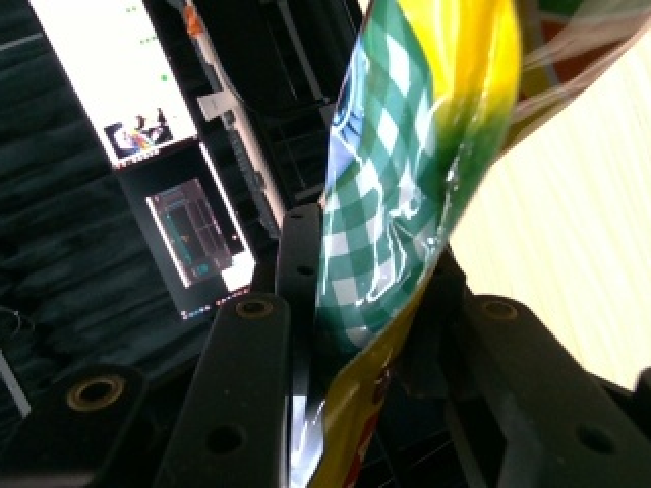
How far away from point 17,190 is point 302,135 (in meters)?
1.184

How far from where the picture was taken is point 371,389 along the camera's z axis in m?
0.079

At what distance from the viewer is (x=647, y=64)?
0.260 metres

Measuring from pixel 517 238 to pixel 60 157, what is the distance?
1.874 metres

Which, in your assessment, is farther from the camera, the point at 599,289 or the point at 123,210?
the point at 123,210

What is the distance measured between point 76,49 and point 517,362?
5.505ft

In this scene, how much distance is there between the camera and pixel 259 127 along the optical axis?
1.123 m

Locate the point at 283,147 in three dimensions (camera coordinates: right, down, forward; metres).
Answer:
(-0.164, -0.379, 1.726)

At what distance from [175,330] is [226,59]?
1285mm

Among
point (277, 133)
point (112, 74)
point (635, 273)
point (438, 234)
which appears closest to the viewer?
point (438, 234)

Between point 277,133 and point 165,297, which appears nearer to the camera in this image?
point 277,133

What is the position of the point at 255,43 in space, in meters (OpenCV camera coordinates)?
(-0.174, -0.497, 1.085)

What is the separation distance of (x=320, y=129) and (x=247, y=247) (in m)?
0.557

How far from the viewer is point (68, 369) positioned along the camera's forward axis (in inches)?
73.92

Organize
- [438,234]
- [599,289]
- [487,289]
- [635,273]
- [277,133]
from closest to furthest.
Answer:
[438,234], [635,273], [599,289], [487,289], [277,133]

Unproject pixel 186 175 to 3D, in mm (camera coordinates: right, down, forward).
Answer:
(-494, -241, 1550)

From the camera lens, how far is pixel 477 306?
7.9cm

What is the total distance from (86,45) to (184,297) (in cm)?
89.4

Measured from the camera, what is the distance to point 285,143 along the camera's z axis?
173.0 cm

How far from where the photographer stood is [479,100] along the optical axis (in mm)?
59

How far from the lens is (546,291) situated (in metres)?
0.445

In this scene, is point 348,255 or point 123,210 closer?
point 348,255

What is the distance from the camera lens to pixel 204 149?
155.4 cm
